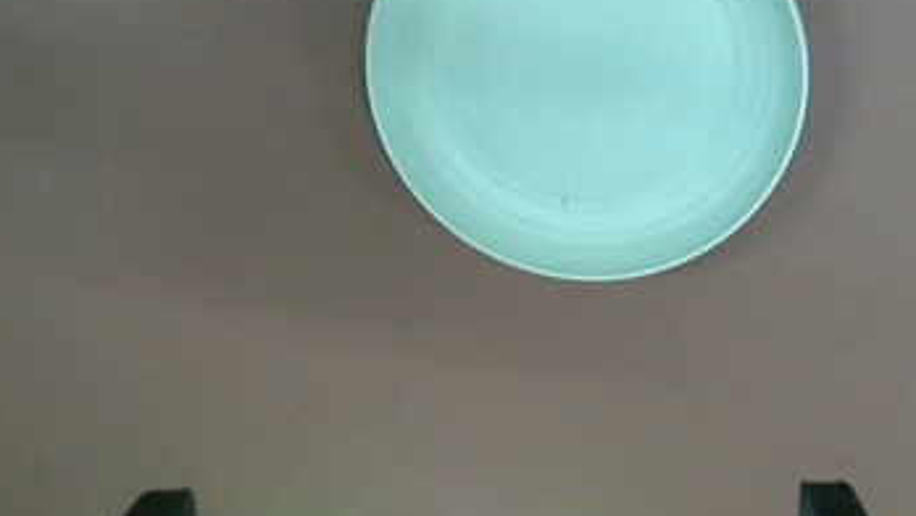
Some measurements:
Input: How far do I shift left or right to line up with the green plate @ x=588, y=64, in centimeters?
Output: About 2.5 cm right, I think.
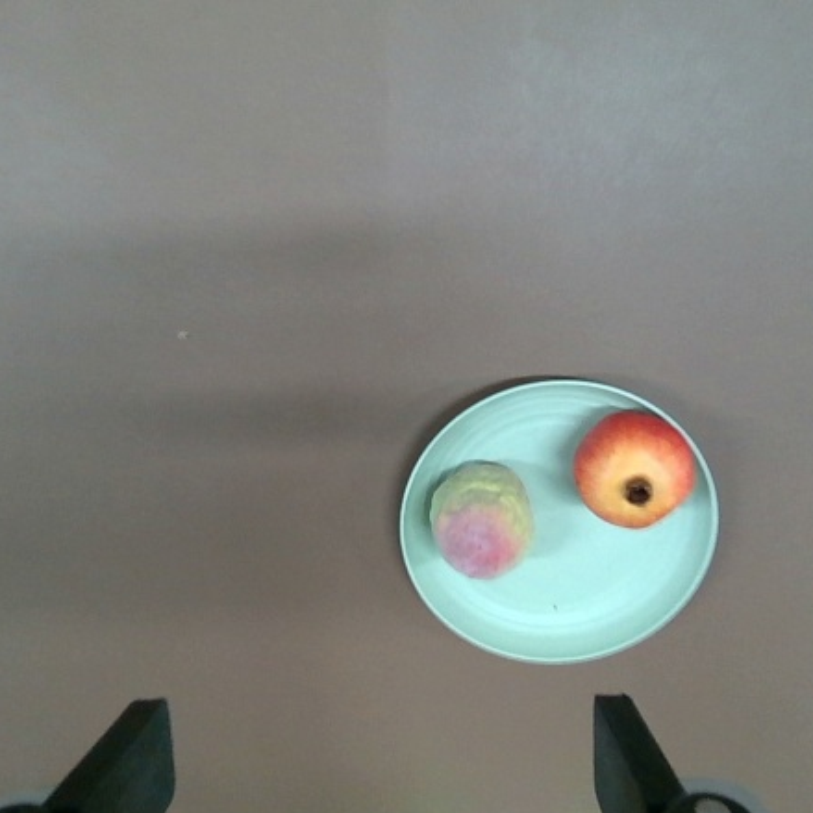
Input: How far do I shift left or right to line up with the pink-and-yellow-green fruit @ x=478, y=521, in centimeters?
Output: About 4.6 cm right, I think.
